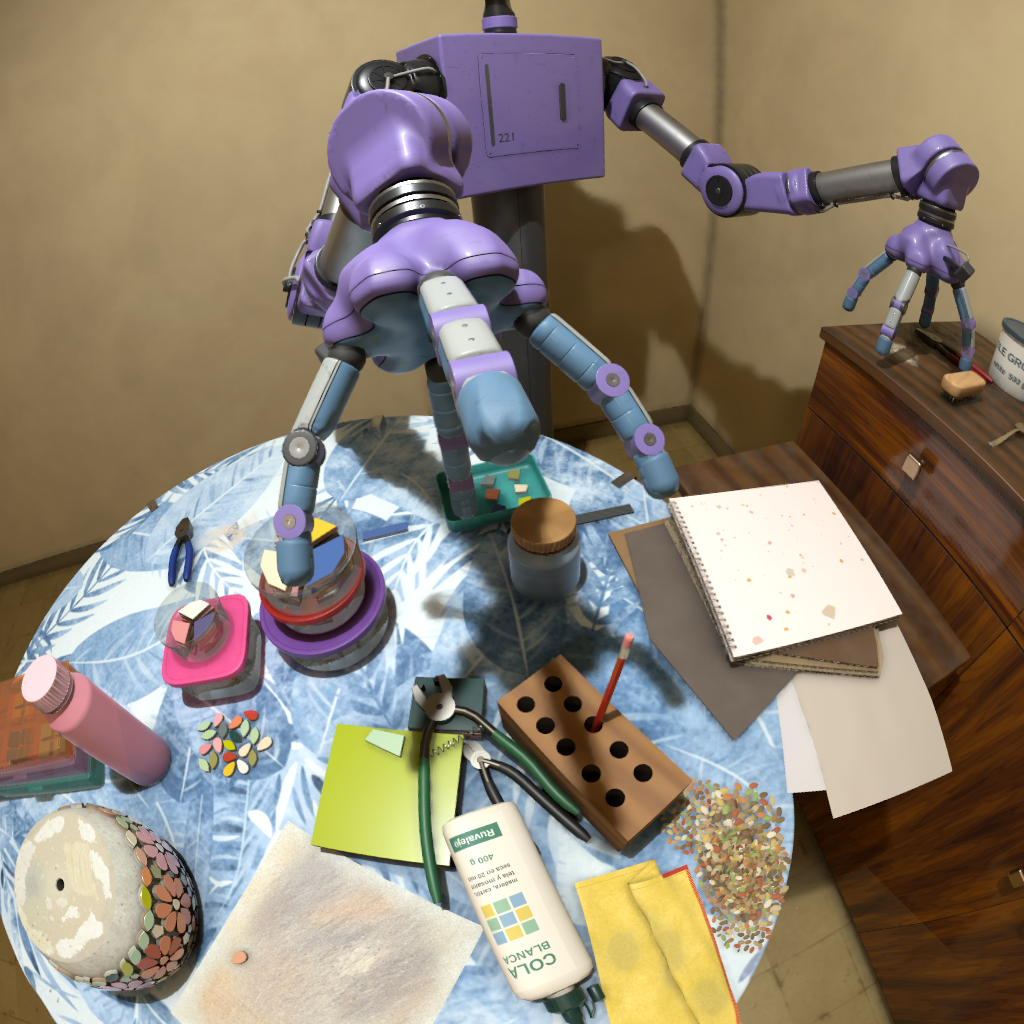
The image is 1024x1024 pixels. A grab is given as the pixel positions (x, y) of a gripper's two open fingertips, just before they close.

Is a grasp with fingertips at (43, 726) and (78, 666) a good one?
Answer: Yes

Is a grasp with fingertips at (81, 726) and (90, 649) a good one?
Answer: No

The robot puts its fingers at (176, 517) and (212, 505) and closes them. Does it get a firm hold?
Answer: No

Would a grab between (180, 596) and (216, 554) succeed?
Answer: No

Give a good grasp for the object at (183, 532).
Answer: [[167, 558], [202, 546]]

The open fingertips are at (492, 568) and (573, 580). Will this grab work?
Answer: No

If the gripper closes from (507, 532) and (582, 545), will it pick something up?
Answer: Yes

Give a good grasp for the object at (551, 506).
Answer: [[505, 542], [584, 539]]

